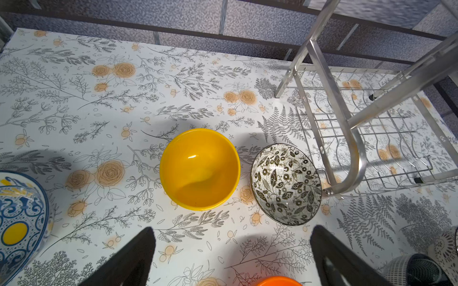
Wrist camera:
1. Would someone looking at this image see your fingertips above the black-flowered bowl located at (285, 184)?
no
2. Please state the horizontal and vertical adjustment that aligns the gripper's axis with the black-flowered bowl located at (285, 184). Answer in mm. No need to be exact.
99 mm right; 110 mm down
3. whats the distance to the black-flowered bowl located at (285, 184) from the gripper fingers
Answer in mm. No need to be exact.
223 mm
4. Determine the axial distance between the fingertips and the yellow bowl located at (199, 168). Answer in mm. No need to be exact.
159 mm
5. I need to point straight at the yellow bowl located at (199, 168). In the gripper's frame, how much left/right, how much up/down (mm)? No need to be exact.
53 mm left; 70 mm down
